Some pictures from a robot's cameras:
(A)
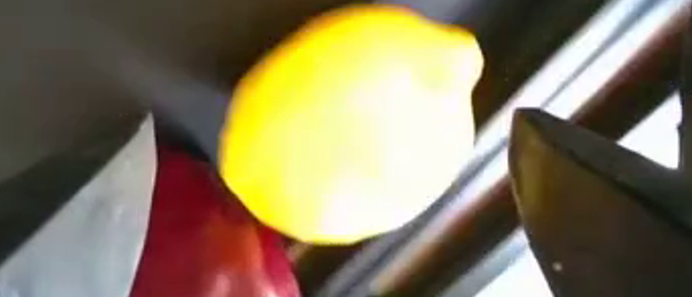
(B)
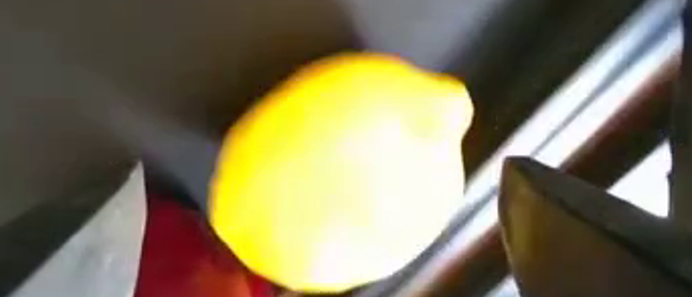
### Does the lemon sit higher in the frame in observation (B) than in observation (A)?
No.

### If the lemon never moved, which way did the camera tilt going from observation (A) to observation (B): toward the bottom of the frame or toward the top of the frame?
Toward the top of the frame.

